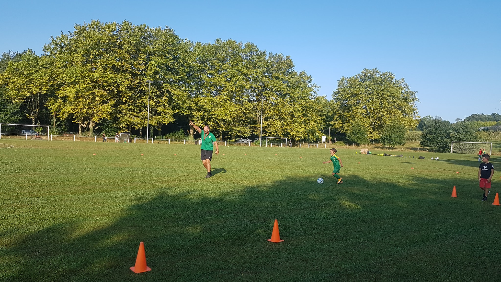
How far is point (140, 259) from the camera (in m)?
4.070
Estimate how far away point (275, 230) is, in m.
5.465
